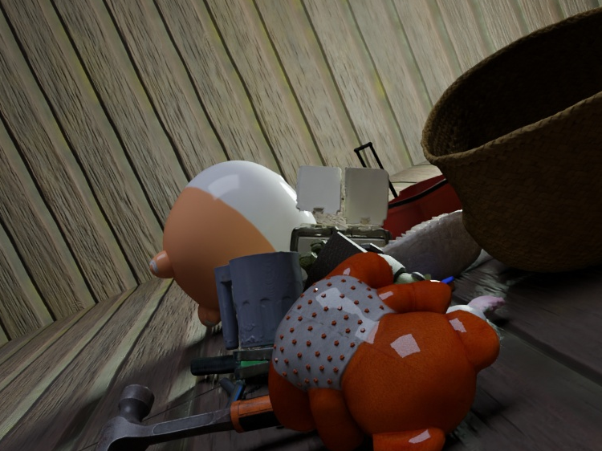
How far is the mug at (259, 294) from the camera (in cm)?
87.4
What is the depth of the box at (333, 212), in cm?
103.5
